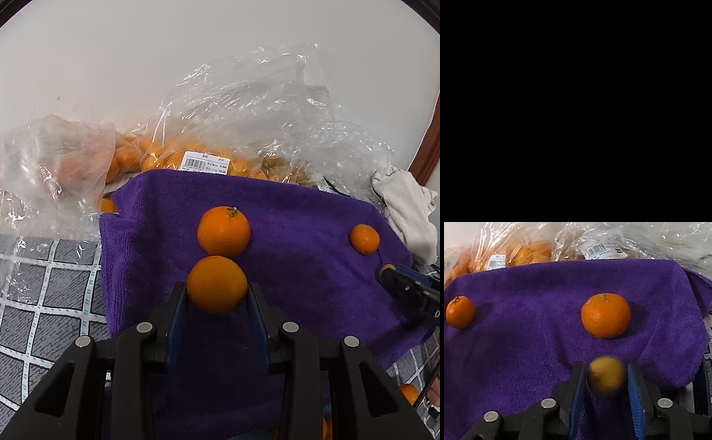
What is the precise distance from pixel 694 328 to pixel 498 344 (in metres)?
0.179

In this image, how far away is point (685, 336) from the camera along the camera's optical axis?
11.7 cm

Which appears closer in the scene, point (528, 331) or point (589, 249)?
point (528, 331)

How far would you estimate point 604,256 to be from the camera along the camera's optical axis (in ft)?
0.704

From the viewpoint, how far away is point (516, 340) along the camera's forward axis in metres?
0.184

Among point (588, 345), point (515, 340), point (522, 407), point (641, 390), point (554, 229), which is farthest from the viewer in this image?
point (554, 229)

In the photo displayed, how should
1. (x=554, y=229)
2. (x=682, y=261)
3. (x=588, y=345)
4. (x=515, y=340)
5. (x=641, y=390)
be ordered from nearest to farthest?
(x=641, y=390), (x=588, y=345), (x=515, y=340), (x=682, y=261), (x=554, y=229)

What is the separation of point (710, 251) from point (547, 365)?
0.834 ft

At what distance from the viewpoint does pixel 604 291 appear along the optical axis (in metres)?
0.193

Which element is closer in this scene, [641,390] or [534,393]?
[641,390]

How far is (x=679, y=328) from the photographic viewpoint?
125mm

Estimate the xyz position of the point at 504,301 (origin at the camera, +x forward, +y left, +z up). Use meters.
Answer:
(0.236, 0.098, 0.037)

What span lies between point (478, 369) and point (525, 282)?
117 millimetres

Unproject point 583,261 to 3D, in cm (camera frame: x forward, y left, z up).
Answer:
(19.7, -0.5, 7.4)

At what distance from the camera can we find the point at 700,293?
0.515 ft

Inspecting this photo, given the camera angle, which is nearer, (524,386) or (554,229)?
(524,386)

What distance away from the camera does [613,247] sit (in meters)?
0.213

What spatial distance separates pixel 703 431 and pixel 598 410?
74 mm

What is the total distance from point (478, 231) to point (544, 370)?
13.32 inches

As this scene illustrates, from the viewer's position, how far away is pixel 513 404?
139 mm

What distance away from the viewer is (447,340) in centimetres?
21.1

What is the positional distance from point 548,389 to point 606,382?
54 mm

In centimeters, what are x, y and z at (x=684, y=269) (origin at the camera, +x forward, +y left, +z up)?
(16.4, -10.6, 6.1)
